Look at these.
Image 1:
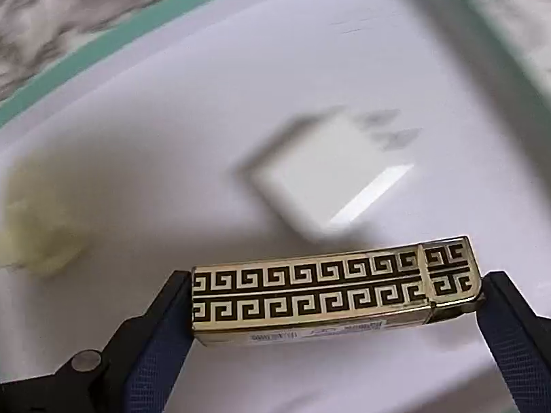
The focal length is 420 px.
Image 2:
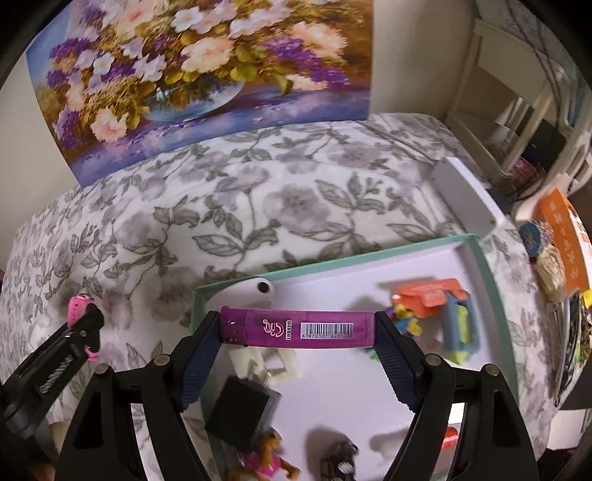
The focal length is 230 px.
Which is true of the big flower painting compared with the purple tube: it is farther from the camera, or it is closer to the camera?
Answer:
farther
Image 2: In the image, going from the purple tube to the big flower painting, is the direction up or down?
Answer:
up
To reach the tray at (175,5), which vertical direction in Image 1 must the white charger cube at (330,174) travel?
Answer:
up
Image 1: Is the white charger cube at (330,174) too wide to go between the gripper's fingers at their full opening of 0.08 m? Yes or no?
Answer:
no
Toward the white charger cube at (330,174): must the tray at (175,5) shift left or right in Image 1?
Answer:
right
